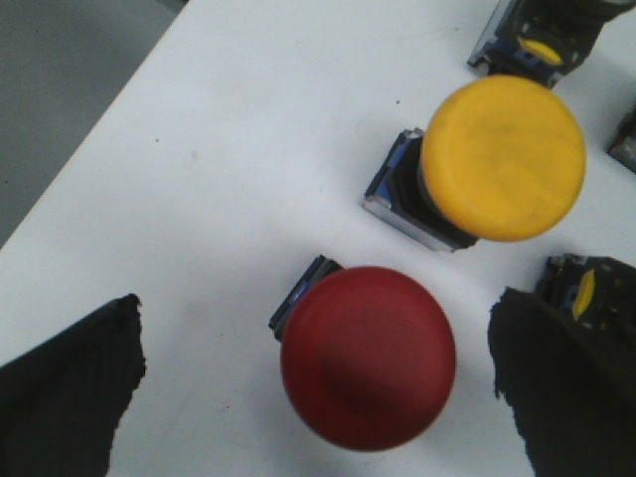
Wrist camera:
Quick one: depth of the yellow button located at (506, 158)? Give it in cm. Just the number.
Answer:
11.1
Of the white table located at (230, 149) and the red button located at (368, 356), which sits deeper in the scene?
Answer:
white table
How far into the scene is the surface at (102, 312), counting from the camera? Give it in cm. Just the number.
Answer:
8.8
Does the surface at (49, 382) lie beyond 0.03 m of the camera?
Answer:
yep
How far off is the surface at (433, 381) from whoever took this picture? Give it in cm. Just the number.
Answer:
10.4
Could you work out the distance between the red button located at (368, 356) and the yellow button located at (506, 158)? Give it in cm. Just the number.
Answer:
5.4
